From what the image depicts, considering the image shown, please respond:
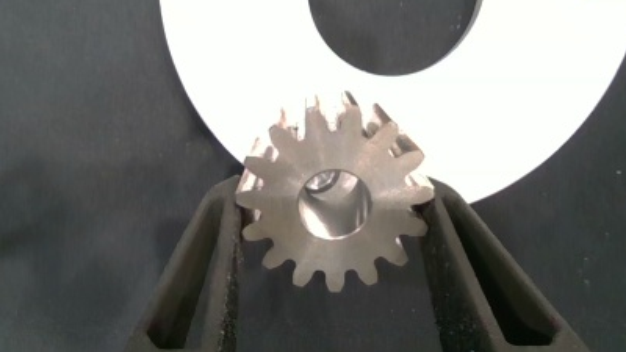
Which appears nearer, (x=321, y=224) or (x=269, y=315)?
(x=321, y=224)

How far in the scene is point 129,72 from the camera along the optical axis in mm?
162

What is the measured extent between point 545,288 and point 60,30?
0.18 metres

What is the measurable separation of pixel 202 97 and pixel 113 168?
0.132 feet

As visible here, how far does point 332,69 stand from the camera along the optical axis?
0.518 feet

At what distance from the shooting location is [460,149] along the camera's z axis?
0.16m

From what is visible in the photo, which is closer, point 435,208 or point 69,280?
point 435,208

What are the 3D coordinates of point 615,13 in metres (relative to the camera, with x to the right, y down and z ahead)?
(0.085, -0.046, 0.153)

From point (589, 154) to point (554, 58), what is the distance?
0.109ft

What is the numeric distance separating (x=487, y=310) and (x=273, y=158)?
50 millimetres

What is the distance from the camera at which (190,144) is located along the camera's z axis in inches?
6.53

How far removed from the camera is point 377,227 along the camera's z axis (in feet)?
0.36

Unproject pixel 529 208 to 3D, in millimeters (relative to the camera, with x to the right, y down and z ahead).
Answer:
(69, 11, 167)

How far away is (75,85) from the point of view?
16.3cm

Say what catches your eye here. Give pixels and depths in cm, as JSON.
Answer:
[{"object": "planetary gear", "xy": [330, 208], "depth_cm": 11.5}]

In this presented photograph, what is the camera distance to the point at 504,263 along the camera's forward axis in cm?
9.2

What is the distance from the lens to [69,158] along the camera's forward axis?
0.17 meters
